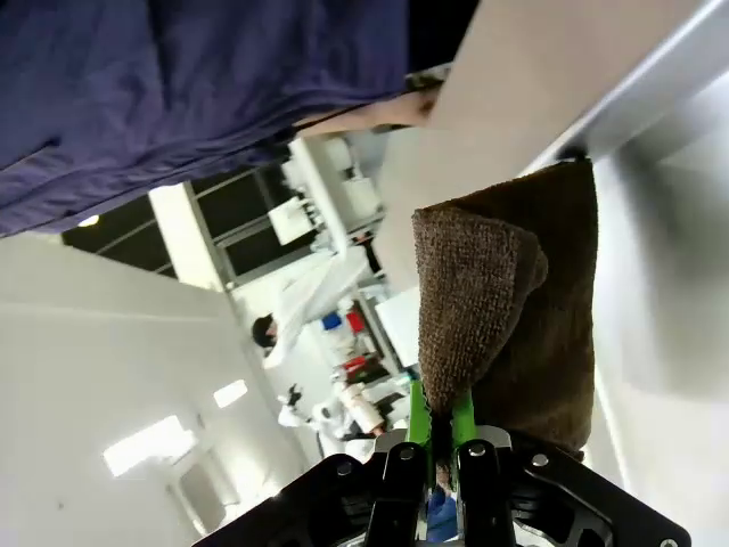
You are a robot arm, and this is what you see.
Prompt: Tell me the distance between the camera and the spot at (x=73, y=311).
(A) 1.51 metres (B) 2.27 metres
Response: B

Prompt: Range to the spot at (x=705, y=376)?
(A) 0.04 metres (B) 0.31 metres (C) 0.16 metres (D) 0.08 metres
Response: C

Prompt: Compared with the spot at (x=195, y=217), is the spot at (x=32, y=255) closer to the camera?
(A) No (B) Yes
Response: B

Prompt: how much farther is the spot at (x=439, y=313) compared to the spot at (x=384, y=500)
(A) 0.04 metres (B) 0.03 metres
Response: A

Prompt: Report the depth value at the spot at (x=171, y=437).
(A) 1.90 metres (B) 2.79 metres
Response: B

